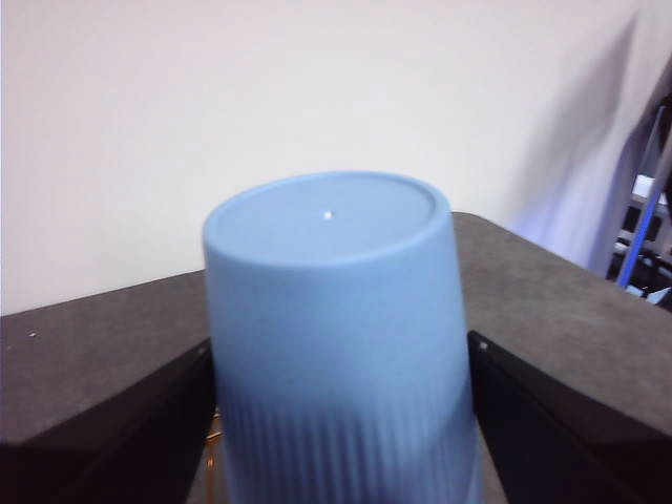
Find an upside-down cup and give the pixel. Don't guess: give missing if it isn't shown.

x=336, y=348

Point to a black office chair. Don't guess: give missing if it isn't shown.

missing

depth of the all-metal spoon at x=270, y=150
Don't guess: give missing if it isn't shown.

missing

